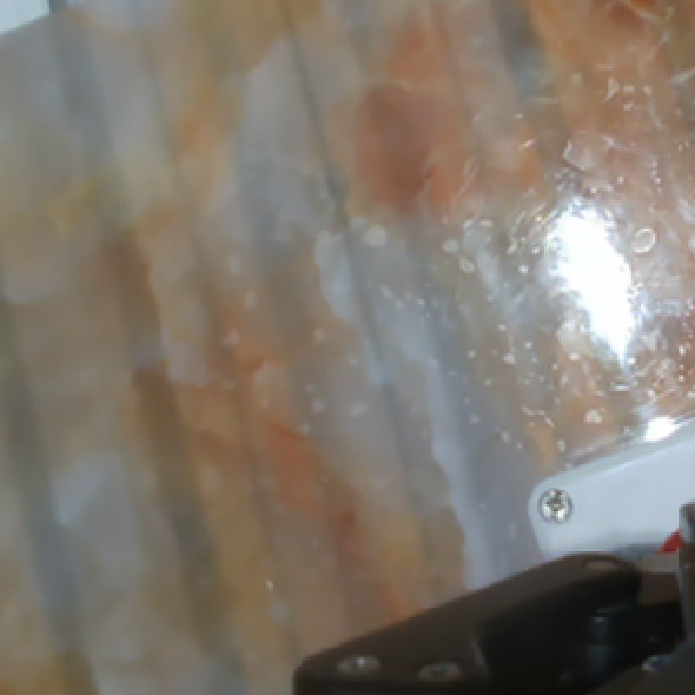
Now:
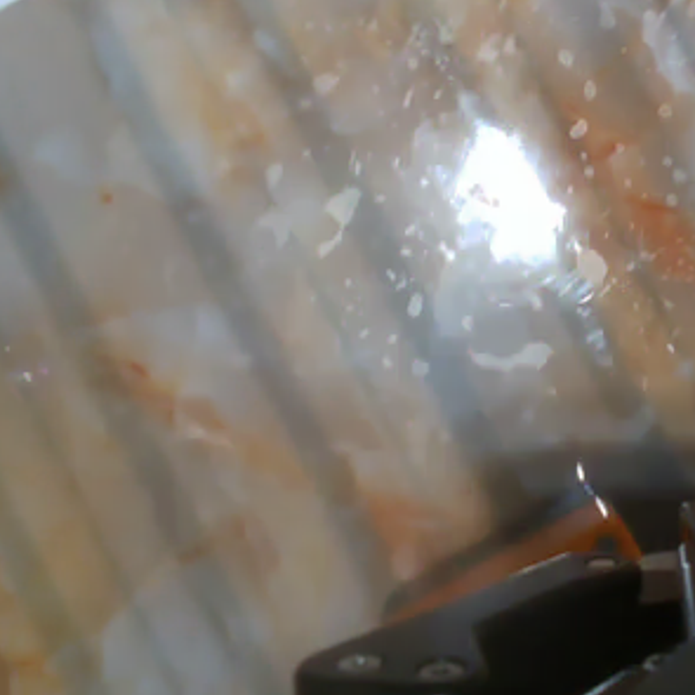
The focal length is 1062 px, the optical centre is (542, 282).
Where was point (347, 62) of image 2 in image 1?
[31, 233]
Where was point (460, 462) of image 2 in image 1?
[44, 651]
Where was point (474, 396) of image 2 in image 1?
[72, 588]
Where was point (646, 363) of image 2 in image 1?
[243, 592]
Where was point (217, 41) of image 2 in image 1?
out of view
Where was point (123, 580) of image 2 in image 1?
out of view
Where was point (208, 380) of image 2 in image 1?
out of view
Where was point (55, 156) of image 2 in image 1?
out of view
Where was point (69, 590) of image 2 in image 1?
out of view
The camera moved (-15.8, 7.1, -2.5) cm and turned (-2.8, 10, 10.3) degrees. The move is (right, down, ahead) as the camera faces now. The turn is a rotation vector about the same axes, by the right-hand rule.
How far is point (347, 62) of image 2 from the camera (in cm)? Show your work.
Match in image 1: (31, 233)
Lens distortion: small
With the camera's turn undone = (31, 233) rotated by (2.8, -10, -10.3) degrees = (-227, 293)
Disparity in x = -227 - 347 = -574 px
Pixels from centre = -227 - 542 = -769 px
Depth = (focal length × move right - pixels from centre × move ahead) / disparity = (1062 × (-15.8) - (-769) × (-2.5)) / (-574) = (-16779.6 - 1922.5) / (-574) = -18702.1 / (-574) = 32.6 cm
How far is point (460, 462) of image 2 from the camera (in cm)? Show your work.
Match in image 1: (44, 651)
Lens distortion: small
With the camera's turn undone = (44, 651) rotated by (2.8, -10, -10.3) degrees = (-112, 734)
Disparity in x = -112 - 460 = -572 px
Pixels from centre = -112 - 542 = -654 px
Depth = (focal length × move right - pixels from centre × move ahead) / disparity = (1062 × (-15.8) - (-654) × (-2.5)) / (-572) = (-16779.6 - 1635) / (-572) = -18414.6 / (-572) = 32.2 cm
